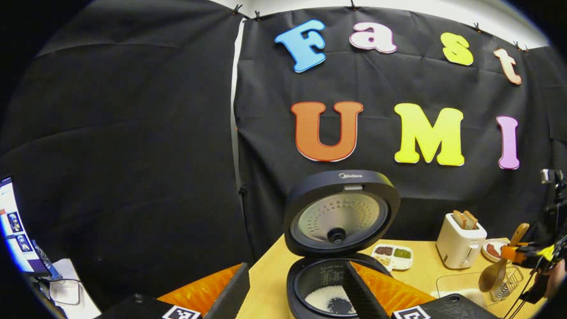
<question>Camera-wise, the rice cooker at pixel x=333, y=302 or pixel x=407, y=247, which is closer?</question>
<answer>The nearer one is the rice cooker at pixel x=333, y=302.</answer>
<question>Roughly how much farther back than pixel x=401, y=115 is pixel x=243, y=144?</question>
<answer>Pixel x=243, y=144 is 26.2 cm farther back.</answer>
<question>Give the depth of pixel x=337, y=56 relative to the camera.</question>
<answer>Its depth is about 83.7 cm.</answer>
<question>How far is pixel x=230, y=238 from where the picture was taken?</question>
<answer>Roughly 96.2 cm.</answer>
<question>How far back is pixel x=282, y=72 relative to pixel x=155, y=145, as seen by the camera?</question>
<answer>29.3 cm more distance.</answer>
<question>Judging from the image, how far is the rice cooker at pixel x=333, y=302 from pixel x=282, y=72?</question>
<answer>I get 106.3 cm.</answer>
